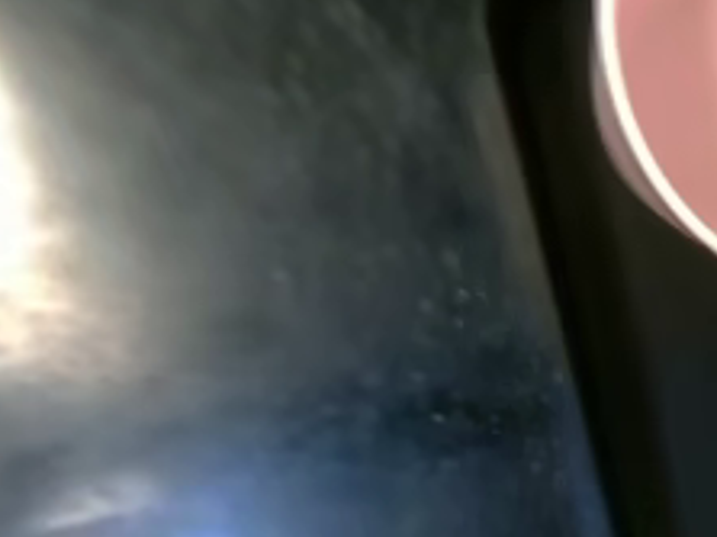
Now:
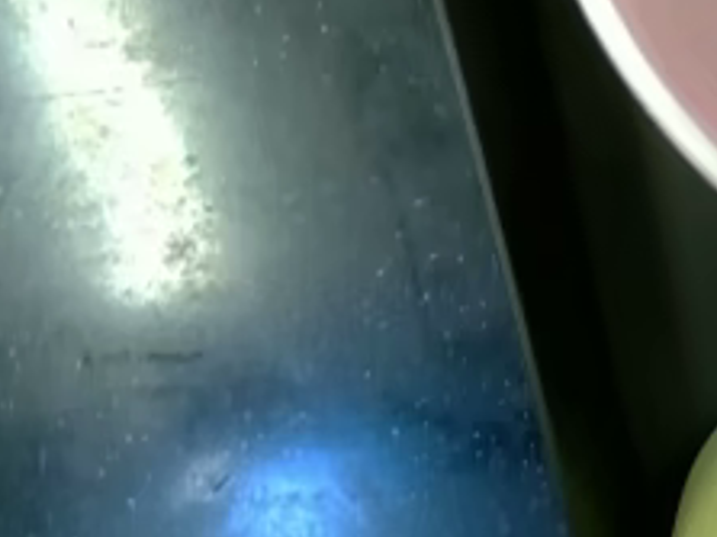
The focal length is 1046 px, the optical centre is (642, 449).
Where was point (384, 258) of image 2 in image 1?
[415, 298]
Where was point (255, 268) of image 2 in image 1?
[324, 307]
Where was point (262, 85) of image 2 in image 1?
[331, 180]
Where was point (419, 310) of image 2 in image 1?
[440, 334]
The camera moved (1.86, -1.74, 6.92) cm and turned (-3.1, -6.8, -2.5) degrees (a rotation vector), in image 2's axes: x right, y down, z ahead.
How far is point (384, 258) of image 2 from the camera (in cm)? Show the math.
Match in image 1: (415, 298)
Lens distortion: small
With the camera's turn undone = (415, 298) rotated by (3.1, 6.8, 2.5) degrees = (549, 236)
Disparity in x = 549 - 384 = 165 px
Pixels from centre = 549 - 642 = -93 px
Depth = (focal length × move right - pixels from centre × move ahead) / disparity = (1046 × 1.86 - (-93) × 6.92) / 165 = (1945.56 - (-643.56)) / 165 = 2589.12 / 165 = 15.7 cm
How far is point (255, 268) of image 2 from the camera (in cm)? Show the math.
Match in image 1: (324, 307)
Lens distortion: small
With the camera's turn undone = (324, 307) rotated by (3.1, 6.8, 2.5) degrees = (461, 243)
Disparity in x = 461 - 255 = 206 px
Pixels from centre = 461 - 642 = -181 px
Depth = (focal length × move right - pixels from centre × move ahead) / disparity = (1046 × 1.86 - (-181) × 6.92) / 206 = (1945.56 - (-1252.52)) / 206 = 3198.08 / 206 = 15.5 cm
